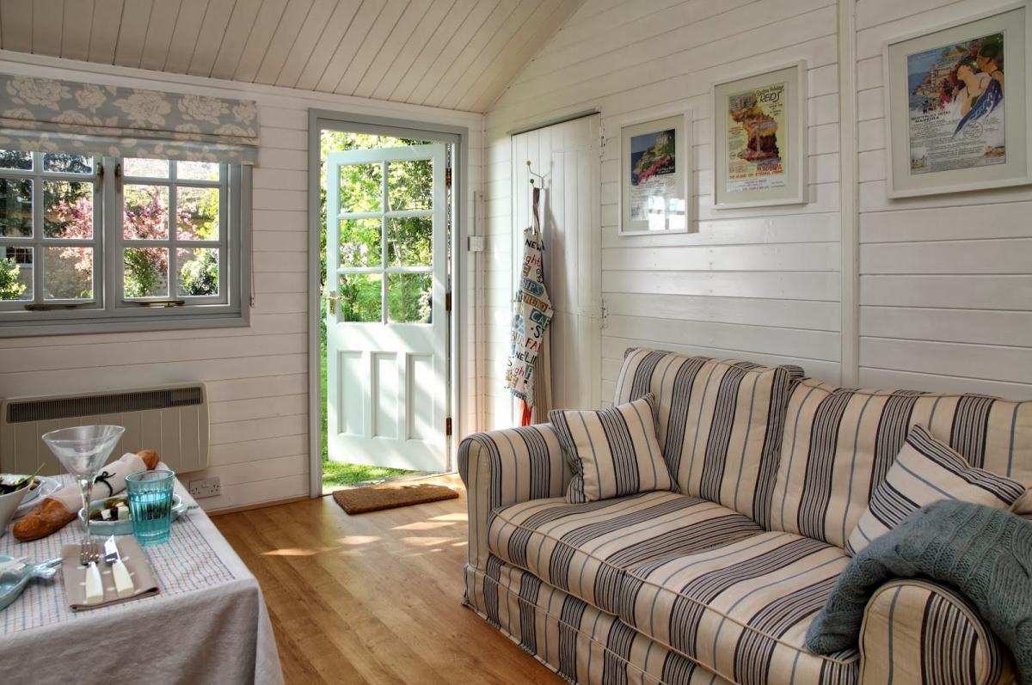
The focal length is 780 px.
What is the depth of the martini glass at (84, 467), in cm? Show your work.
Edge pixels: (114, 425), (83, 556)
True size across the line of sight ≈ 26.1 cm
Size in pixels = √((114 - 83)² + (556 - 425)²) = 135 px
Depth = focal length × true size / size in pixels = 780 × 26.1 / 135 = 150.8 cm
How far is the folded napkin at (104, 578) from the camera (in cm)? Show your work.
Edge pixels: (63, 581), (150, 563)
True size across the line of sight ≈ 15.9 cm
Size in pixels = √((150 - 63)² + (581 - 563)²) = 89 px
Depth = focal length × true size / size in pixels = 780 × 15.9 / 89 = 139.3 cm
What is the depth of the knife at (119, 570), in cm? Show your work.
Edge pixels: (107, 538), (128, 596)
True size across the line of sight ≈ 11.0 cm
Size in pixels = √((128 - 107)² + (596 - 538)²) = 62 px
Depth = focal length × true size / size in pixels = 780 × 11.0 / 62 = 138.4 cm
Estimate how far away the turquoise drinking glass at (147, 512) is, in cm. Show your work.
Edge pixels: (149, 470), (149, 545)
True size across the line of sight ≈ 15.5 cm
Size in pixels = 545 - 470 = 75 px
Depth = focal length × true size / size in pixels = 780 × 15.5 / 75 = 161.2 cm
